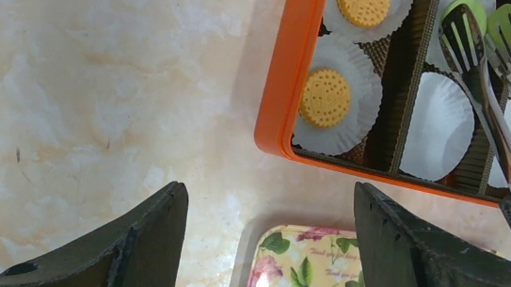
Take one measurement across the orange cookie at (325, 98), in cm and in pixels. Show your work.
Real span ≈ 4.7 cm
Edge pixels: (320, 126), (332, 69)
Span in pixels = √((332 - 320)² + (126 - 69)²) = 58 px
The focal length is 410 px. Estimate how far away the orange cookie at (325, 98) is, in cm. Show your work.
Depth = focal length × real span / span in pixels = 410 × 4.7 / 58 = 33.2 cm
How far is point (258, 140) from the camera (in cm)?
32.2
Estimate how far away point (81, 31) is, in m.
0.274
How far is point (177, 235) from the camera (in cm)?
13.5
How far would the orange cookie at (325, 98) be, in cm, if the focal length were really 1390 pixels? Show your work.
Depth = focal length × real span / span in pixels = 1390 × 4.7 / 58 = 112.6 cm
